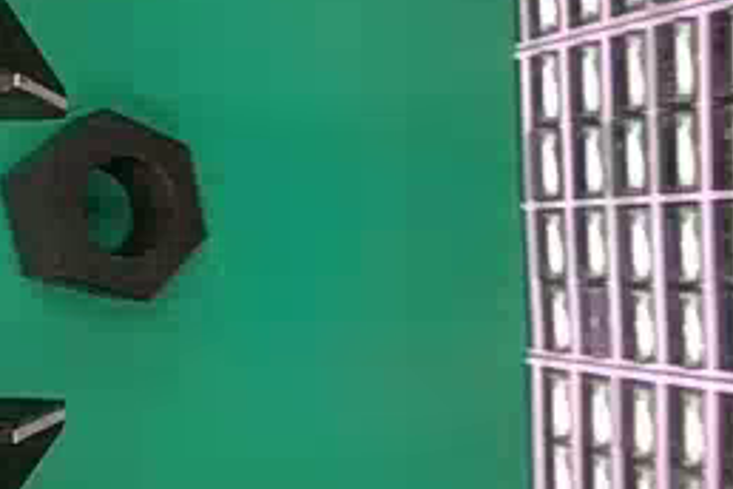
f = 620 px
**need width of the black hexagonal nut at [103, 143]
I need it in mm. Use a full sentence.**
The estimated width of the black hexagonal nut at [103, 143] is 90 mm.

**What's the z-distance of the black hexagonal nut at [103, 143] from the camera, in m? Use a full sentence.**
The camera sees the black hexagonal nut at [103, 143] at a depth of 0.293 m.

